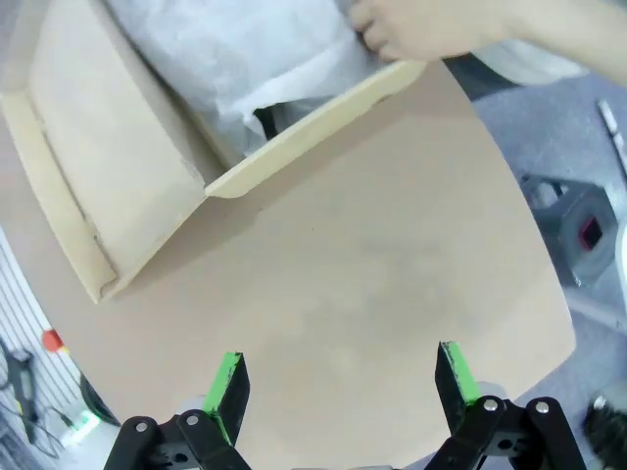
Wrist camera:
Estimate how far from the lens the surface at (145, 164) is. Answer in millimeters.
Looks like 361 mm.
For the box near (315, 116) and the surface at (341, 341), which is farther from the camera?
The surface at (341, 341) sits farther back.
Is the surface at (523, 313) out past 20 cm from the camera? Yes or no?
yes
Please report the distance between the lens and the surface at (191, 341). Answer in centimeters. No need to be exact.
About 38 cm from the camera.
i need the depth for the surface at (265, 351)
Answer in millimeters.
It's 382 mm away.
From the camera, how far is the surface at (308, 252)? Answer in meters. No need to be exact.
Estimated at 0.37 m.
